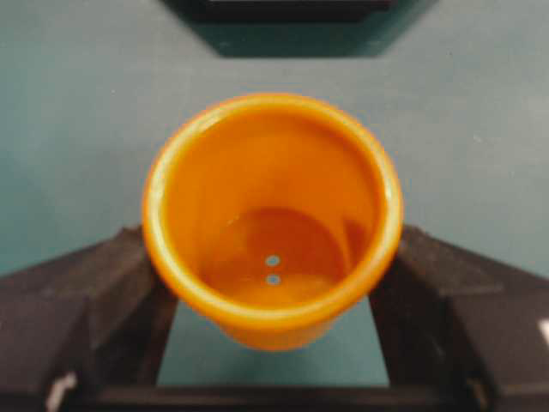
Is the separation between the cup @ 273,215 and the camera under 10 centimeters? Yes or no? No.
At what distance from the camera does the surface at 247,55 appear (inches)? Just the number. 10.2
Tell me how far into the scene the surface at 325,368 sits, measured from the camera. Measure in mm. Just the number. 191
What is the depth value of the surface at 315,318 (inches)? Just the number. 3.9
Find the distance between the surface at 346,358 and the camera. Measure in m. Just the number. 0.192
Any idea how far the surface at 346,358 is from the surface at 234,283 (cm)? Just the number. 6.1
